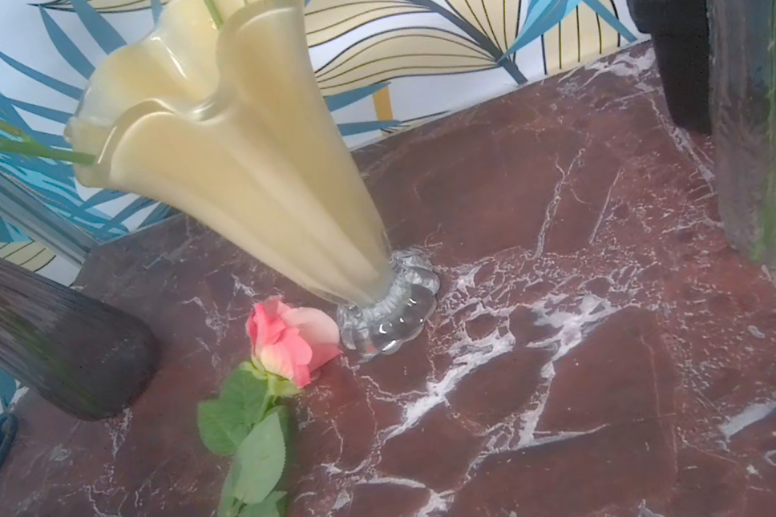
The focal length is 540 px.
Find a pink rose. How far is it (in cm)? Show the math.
Pixel: (297, 339)
Edge pixels: (249, 318), (331, 359)
Apparent size = sqrt((331 - 249)^2 + (359 - 318)^2) = 92 px
True size: about 7.0 cm
Distance from the camera = focal length * true size / apparent size = 540 * 7.0 / 92 = 41.1 cm
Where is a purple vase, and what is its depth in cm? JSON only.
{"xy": [82, 352], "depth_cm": 49.0}
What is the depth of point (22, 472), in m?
0.544
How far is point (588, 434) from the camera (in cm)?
32.6
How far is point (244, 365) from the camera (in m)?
0.445
